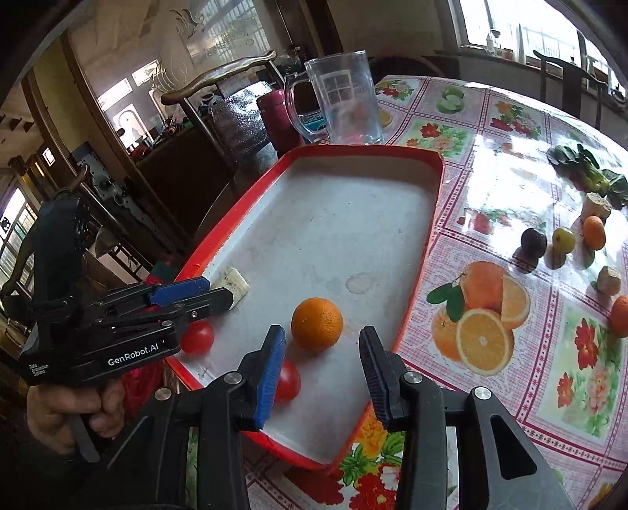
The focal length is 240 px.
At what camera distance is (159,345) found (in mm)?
108

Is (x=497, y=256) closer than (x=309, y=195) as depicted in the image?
Yes

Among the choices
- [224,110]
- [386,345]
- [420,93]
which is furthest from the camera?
[224,110]

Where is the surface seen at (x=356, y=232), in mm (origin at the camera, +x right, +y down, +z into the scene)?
(34, -34, 218)

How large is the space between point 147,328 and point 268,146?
0.55m

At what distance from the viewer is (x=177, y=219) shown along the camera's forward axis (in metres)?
1.04

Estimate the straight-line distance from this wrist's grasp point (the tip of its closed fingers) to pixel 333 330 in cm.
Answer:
1.6

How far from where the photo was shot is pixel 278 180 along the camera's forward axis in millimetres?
299

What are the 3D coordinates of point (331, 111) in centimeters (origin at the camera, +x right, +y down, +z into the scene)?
(1.5, -20.6, 26.6)

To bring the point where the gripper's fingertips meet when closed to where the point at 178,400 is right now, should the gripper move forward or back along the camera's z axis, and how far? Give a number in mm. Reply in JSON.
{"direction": "back", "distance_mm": 65}

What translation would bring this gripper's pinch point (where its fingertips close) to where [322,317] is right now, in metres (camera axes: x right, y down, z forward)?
(0.001, -0.007, 0.015)

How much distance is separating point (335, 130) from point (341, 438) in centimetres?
33.5

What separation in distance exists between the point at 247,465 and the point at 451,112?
514 mm

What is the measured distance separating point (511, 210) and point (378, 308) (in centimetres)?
17.7

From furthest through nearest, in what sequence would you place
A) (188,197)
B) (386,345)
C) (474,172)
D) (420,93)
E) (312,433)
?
(188,197) > (420,93) > (474,172) > (386,345) > (312,433)

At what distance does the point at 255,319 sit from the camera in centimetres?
19.1

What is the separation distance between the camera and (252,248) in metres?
0.25

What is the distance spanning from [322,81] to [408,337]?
295 mm

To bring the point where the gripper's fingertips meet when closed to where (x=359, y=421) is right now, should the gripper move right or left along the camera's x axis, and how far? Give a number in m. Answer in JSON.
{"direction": "right", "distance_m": 0.021}

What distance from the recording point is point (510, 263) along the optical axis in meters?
0.15

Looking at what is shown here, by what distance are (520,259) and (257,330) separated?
0.756ft

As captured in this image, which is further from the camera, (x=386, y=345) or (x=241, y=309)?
(x=241, y=309)

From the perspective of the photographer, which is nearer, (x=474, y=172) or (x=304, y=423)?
(x=304, y=423)

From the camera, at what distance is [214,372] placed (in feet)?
0.56

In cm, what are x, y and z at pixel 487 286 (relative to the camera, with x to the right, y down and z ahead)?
(12.8, 1.2, 15.1)

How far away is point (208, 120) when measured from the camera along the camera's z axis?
0.57m

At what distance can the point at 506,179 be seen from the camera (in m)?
0.21
